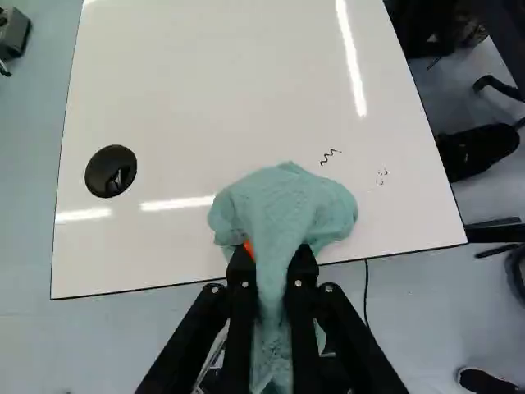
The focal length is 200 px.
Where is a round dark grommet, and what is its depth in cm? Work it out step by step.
Location: (111, 171)
Endpoints: (85, 171), (136, 171)
Size in the image = 136 - 85 = 51 px
Physical size ≈ 7.7 cm
Depth = focal length × physical size / size in the image = 200 × 7.7 / 51 = 30.2 cm
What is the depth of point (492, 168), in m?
1.05
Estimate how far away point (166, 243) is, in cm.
28.2
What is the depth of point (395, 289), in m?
0.96
